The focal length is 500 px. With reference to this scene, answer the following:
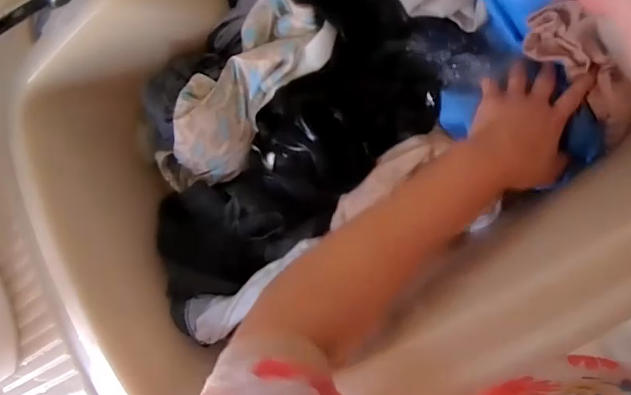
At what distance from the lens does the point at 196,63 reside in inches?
20.22

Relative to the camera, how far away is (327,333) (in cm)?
30.9

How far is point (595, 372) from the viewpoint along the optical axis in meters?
0.412

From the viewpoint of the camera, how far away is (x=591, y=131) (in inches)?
15.66

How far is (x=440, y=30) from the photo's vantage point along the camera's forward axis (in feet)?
1.431

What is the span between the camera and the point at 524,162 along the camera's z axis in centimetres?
36.2

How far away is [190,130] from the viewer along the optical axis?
46.5 cm

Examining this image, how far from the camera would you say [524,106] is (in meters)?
0.395
